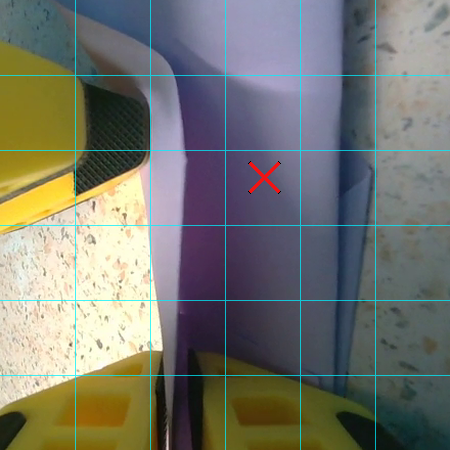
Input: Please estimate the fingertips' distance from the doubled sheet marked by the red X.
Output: About 1.9 inches from the doubled sheet marked by the red X.
